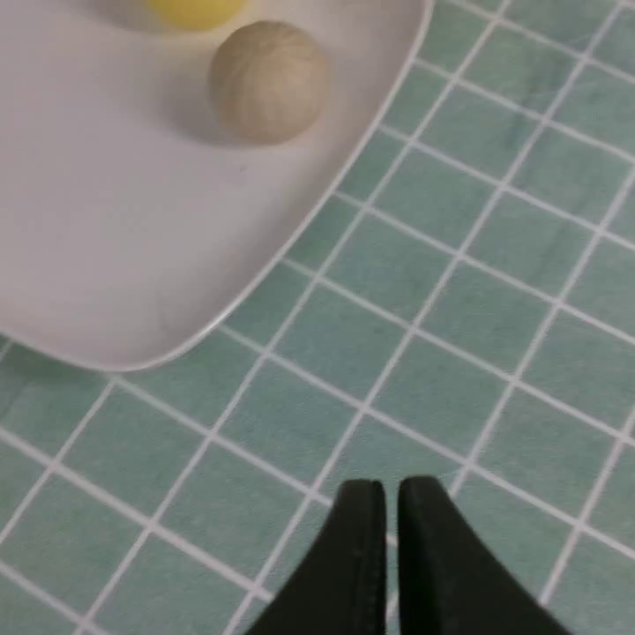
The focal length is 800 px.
**Question:** Ignoring horizontal offset, is the plate seen at (38, 220) down or up from the beige bun seen at (269, 82) in the frame?
**Answer:** down

**Question:** With the plate seen at (38, 220) as the goal, is the required motion of the beige bun seen at (269, 82) to the left or to the right in the image?
**Answer:** left

**Question:** Quick check: is the beige bun seen at (269, 82) more than 10cm wide? Write 1 for yes and 0 for no.
**Answer:** 0

